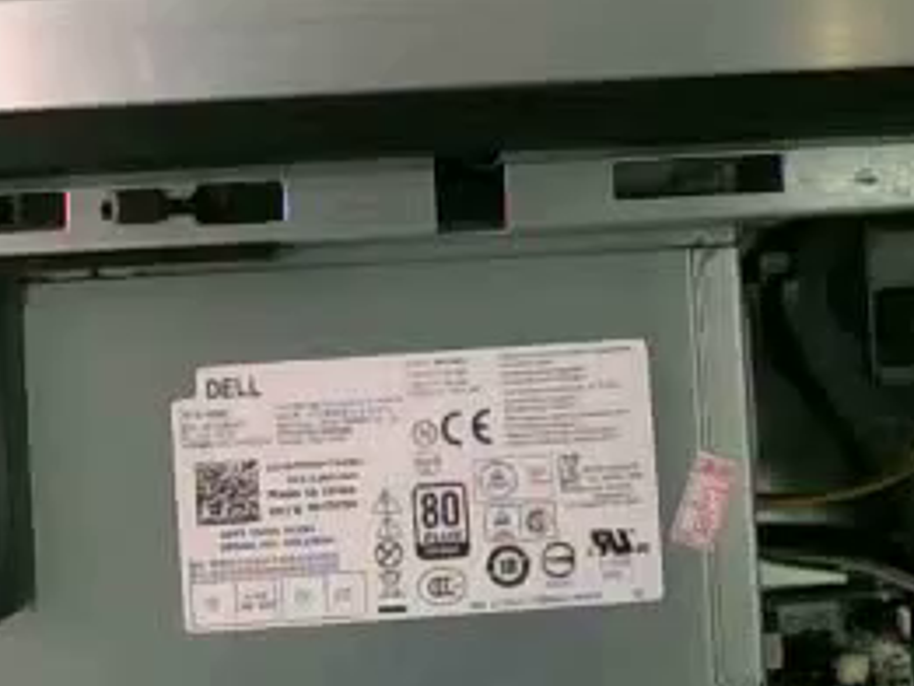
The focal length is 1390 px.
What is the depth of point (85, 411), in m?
0.222
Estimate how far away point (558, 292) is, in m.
0.224
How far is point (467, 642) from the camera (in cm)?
22.3
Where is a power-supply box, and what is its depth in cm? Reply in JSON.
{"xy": [379, 495], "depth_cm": 22.3}
